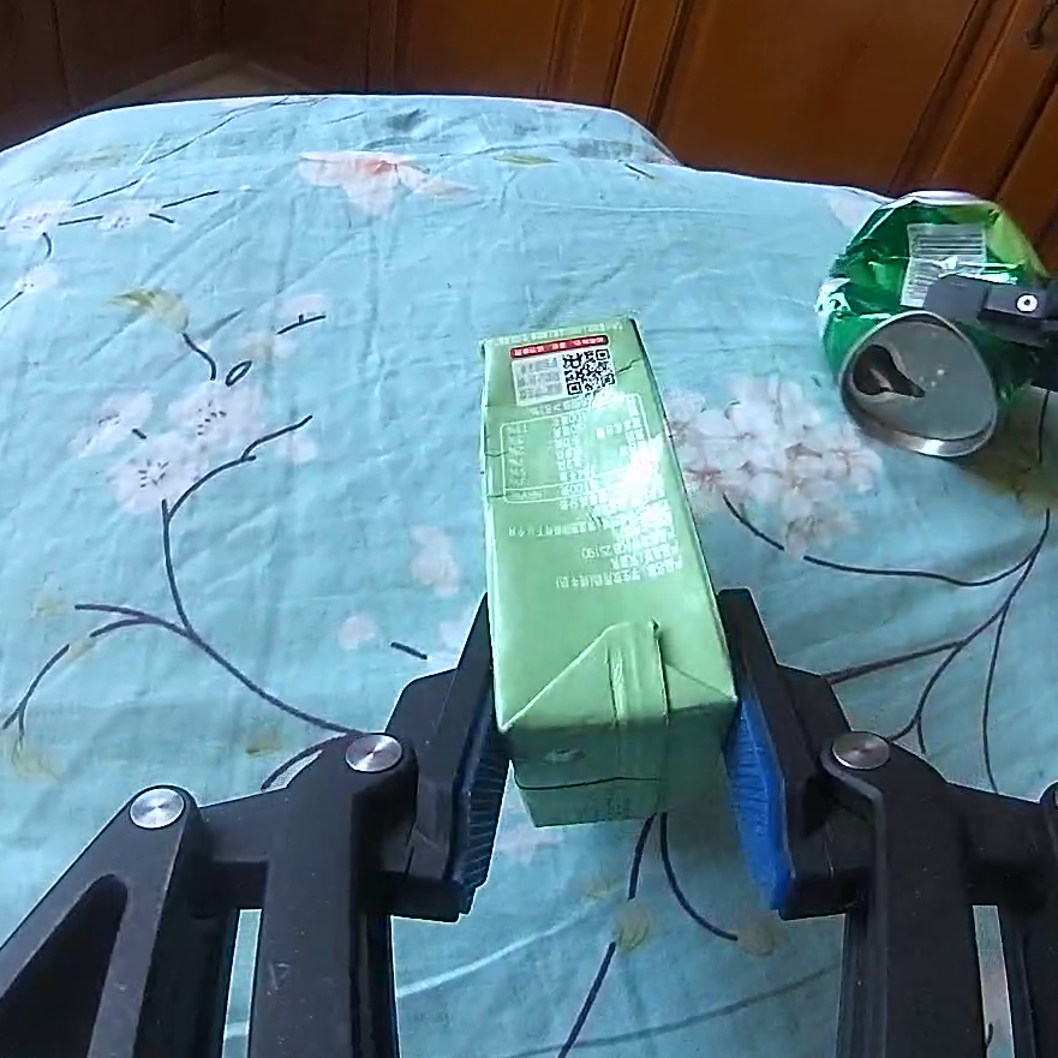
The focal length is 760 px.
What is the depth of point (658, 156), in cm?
46.3
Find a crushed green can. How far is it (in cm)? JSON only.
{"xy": [921, 380], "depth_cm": 23.2}
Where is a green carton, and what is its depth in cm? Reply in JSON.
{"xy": [608, 640], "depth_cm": 10.2}
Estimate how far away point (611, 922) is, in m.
0.134
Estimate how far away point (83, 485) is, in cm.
17.4
